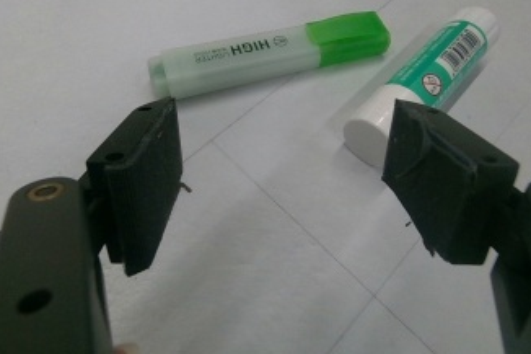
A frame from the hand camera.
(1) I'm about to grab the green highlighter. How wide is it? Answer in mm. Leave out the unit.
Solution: 21
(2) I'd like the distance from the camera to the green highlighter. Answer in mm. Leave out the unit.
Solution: 169
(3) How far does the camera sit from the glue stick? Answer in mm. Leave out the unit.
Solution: 149
